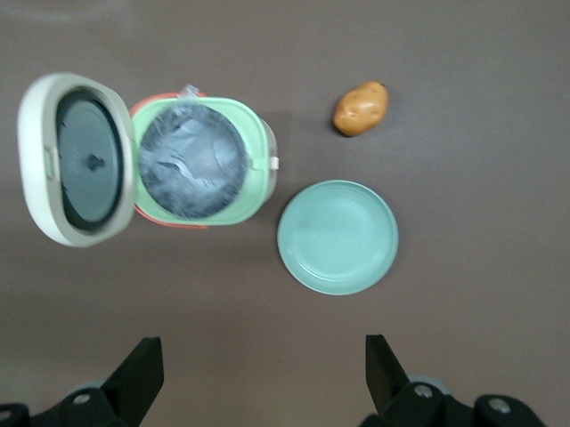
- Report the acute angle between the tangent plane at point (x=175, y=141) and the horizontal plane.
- 1°
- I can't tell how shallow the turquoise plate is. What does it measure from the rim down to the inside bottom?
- 0.7in
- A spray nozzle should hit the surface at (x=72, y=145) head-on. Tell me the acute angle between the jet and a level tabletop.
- 1°
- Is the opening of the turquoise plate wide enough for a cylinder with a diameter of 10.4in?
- no
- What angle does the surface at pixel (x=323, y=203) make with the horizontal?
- 8°
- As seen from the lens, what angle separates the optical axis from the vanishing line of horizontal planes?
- 80°
